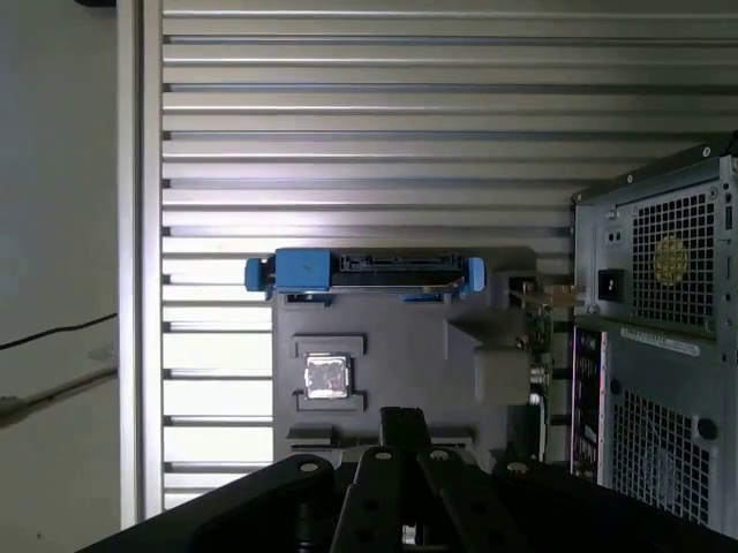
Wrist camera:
1. Tell me how far into the scene the point at (566, 338) sits, measured from the camera.
1) 4 inches
2) 8 inches
3) 15 inches
3)
2. Tell me how far into the scene the point at (30, 69) sits, measured from the camera.
1) 97 inches
2) 46 inches
2)
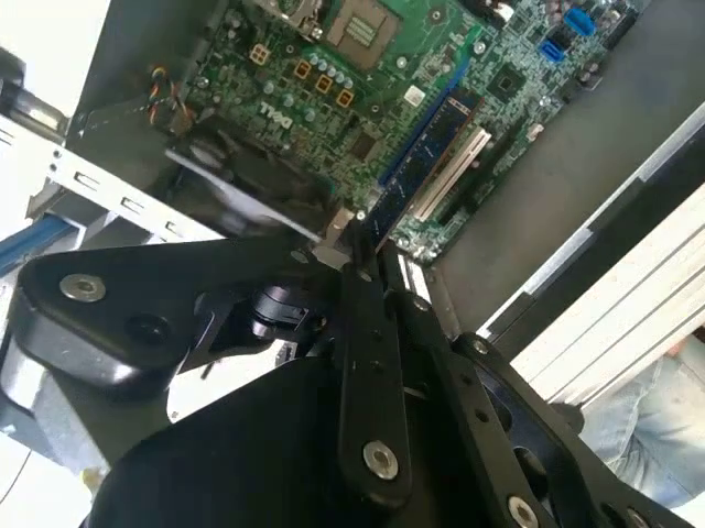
3. Tell me how far into the scene the point at (506, 117) sits, measured from the camera.
1) 4 inches
2) 9 inches
3) 13 inches
4) 6 inches
3)
4. Tell me how far into the scene the point at (511, 256) sits, measured from the camera.
1) 12 inches
2) 6 inches
3) 2 inches
4) 3 inches
1)
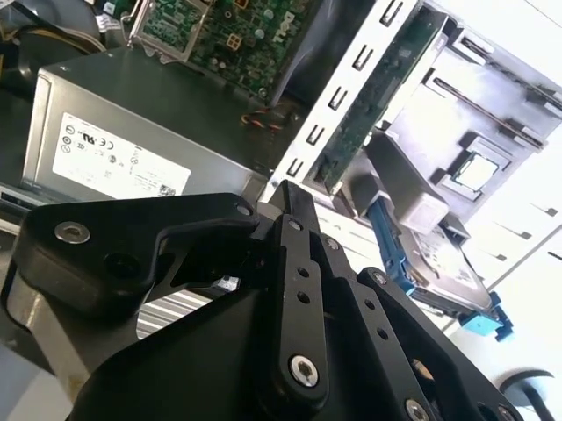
5. Tell me how far into the scene the point at (388, 256) sits, measured from the camera.
1) 12 inches
2) 18 inches
1)
6. Tell me how far into the scene the point at (395, 82) sits, measured from the camera.
1) 6 inches
2) 19 inches
3) 11 inches
4) 3 inches
3)
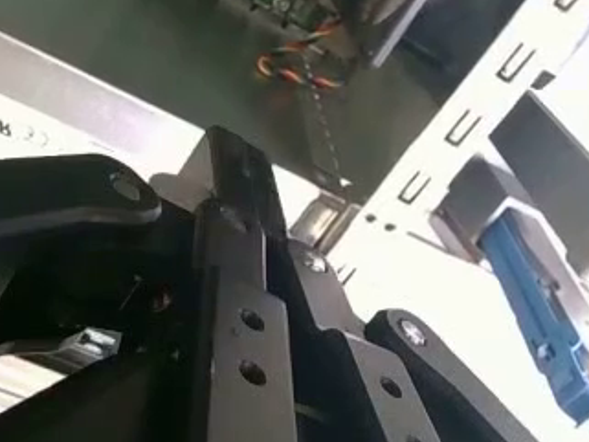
7. Tell me how far into the scene the point at (358, 367) sits, measured from the camera.
1) 6 inches
2) 4 inches
2)
8. Tell me how far into the scene the point at (325, 276) sits, measured from the camera.
1) 10 inches
2) 2 inches
3) 5 inches
3)
